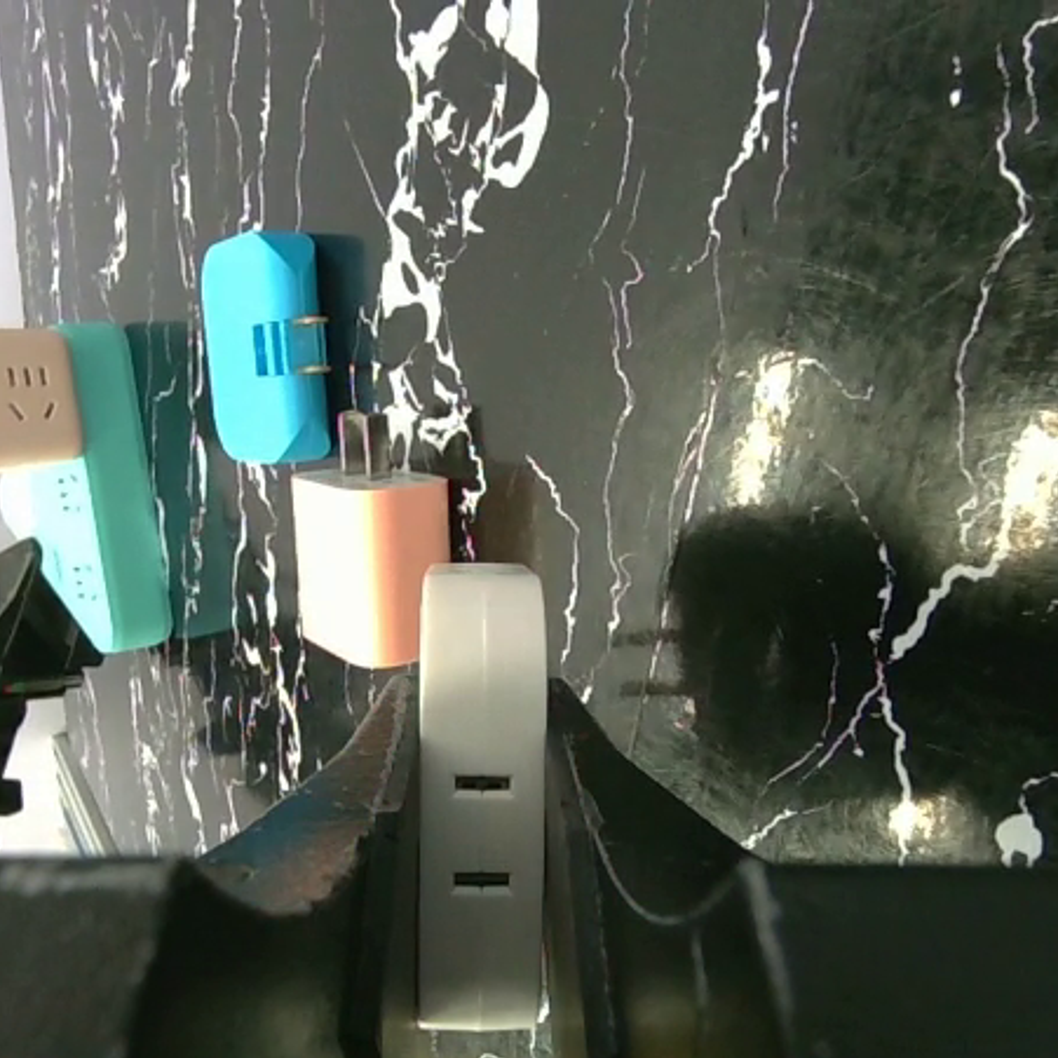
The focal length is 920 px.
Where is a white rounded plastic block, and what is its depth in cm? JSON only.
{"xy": [482, 674], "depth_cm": 11.9}
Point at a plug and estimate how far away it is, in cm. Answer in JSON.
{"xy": [369, 517], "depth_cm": 20.6}
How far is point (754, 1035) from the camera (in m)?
0.032
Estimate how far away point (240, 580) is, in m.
0.350
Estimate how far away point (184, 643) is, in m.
0.429
